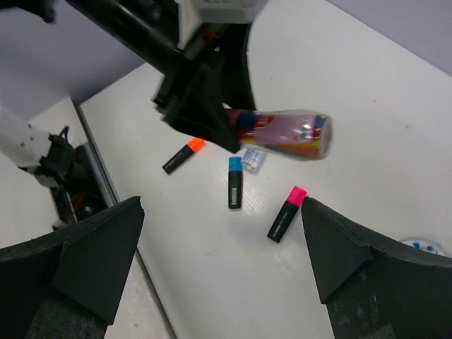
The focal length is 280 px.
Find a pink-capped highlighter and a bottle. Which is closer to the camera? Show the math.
Pink-capped highlighter: pixel (287, 212), depth ≈ 48.4 cm
Bottle: pixel (300, 133), depth ≈ 25.1 cm
Comparison: 25.1 < 48.4
Closer: bottle
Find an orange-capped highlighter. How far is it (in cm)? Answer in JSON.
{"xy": [196, 144], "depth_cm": 59.5}
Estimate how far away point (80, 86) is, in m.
0.773
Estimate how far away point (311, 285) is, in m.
0.438
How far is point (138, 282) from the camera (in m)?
0.500
